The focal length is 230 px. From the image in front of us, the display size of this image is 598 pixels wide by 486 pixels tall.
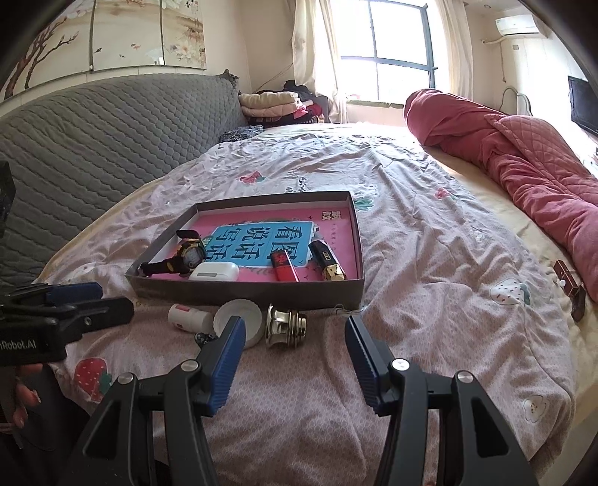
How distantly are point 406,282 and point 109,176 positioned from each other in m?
0.946

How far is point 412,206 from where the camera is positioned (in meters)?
0.375

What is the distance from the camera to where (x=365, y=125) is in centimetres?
137.4

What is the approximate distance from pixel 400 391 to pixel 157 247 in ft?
1.232

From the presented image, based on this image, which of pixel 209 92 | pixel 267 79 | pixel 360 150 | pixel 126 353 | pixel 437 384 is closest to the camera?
pixel 437 384

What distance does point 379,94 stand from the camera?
259.9cm

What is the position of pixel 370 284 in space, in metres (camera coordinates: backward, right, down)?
(-0.241, 0.080, 0.025)

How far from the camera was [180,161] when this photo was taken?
3.230 ft

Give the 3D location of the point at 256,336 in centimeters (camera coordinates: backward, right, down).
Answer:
(-20.3, -3.8, 6.9)

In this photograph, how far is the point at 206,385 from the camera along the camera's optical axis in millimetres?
70

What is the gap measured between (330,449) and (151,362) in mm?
189

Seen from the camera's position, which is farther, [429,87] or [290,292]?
[429,87]

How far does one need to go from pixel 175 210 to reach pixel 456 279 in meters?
0.566

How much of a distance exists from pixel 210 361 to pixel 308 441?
0.353 feet

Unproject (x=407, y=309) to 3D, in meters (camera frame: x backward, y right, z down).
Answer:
(-0.205, 0.109, 0.047)

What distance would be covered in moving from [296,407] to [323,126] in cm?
166.6

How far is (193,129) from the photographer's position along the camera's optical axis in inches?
41.79

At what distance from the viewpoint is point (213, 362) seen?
0.266 feet

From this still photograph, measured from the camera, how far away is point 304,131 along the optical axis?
1.312 metres

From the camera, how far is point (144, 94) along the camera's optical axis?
26.49 inches

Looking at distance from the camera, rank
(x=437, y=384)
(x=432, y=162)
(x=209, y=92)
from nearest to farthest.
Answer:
(x=437, y=384), (x=432, y=162), (x=209, y=92)

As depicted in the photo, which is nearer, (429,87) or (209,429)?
(209,429)

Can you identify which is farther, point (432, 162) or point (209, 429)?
point (432, 162)
